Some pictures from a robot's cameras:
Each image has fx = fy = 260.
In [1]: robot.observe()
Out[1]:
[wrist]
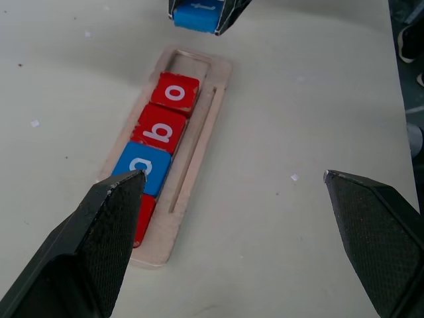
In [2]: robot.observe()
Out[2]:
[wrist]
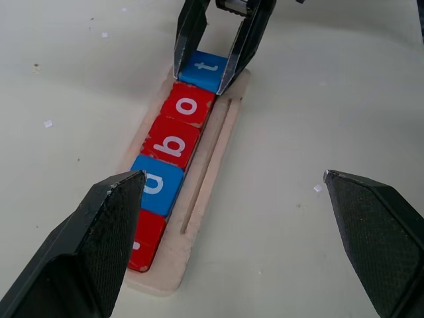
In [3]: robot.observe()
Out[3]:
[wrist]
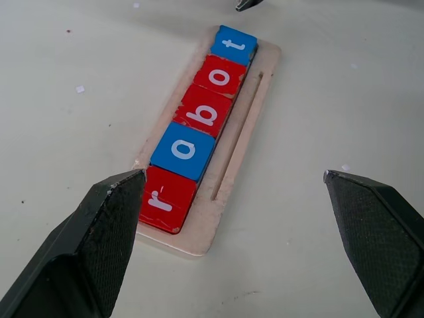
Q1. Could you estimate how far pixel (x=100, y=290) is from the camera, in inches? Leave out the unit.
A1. 2.6

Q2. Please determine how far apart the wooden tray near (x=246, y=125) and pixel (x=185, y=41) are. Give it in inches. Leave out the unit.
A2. 3.6

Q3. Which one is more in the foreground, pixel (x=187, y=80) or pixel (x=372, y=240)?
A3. pixel (x=372, y=240)

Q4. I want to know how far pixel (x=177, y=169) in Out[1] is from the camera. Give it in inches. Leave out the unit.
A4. 7.0

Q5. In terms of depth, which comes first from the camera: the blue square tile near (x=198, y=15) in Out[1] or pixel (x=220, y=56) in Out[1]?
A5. blue square tile near (x=198, y=15) in Out[1]

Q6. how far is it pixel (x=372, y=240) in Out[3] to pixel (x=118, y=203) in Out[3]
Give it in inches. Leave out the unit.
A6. 2.9

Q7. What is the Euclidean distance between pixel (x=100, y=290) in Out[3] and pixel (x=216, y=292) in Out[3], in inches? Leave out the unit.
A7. 3.4

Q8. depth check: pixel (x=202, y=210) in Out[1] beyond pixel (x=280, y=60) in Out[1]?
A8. no

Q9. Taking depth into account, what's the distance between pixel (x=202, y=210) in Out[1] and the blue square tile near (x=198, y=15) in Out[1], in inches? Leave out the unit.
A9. 5.0

